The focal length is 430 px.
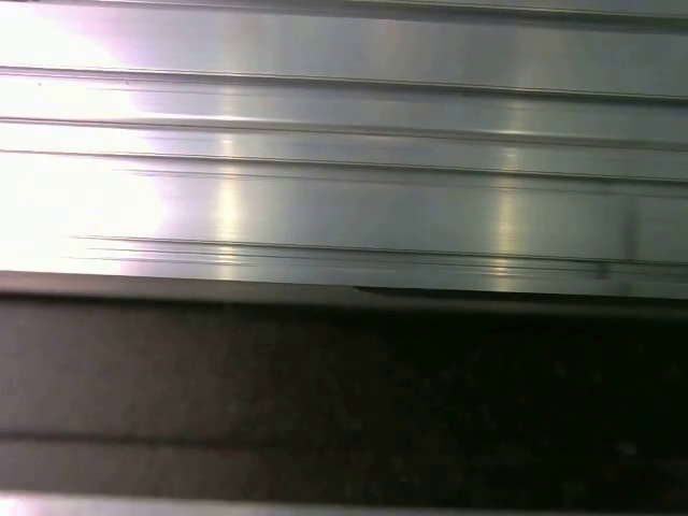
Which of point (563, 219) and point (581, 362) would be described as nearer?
point (581, 362)

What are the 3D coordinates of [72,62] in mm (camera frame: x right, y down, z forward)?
(-130, -97, 202)

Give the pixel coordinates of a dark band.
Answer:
[344,398]

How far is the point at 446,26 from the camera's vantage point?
0.652 ft

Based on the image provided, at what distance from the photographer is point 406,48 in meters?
0.200

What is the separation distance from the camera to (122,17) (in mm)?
201

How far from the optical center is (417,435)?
6.63 inches

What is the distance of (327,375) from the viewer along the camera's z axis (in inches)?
6.71

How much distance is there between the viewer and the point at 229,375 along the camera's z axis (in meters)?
0.171

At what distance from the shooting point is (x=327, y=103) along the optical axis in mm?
201

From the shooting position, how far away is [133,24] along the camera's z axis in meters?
0.201

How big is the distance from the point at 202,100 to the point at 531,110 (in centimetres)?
15.7

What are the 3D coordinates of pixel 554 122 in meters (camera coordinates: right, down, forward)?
(0.101, -0.068, 0.202)

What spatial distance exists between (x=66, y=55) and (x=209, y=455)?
19.6 centimetres

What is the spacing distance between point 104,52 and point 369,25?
127 millimetres

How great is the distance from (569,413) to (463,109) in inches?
5.59

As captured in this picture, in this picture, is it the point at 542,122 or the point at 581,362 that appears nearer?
the point at 581,362
